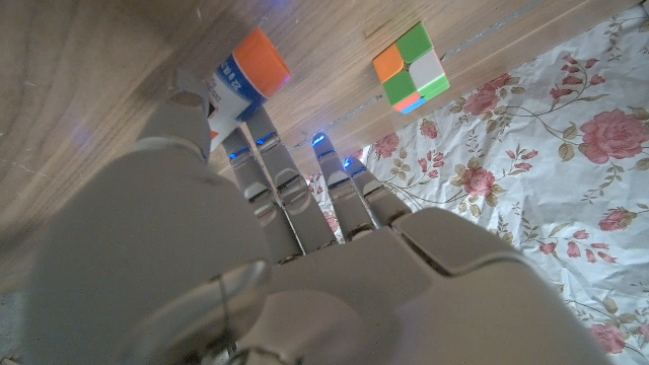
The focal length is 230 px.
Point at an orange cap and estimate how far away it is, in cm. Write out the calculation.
Pixel: (258, 57)
Opposite edges: (246, 75), (278, 51)
Span in pixels = sqrt((278 - 246)**2 + (75 - 51)**2) = 40 px
Physical span ~ 1.9 cm
Distance = focal length * physical span / span in pixels = 230 * 1.9 / 40 = 10.9 cm
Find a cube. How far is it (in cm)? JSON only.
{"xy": [409, 67], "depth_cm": 20.5}
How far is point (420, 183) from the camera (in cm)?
52.7
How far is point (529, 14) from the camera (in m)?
0.266
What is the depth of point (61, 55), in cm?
11.1
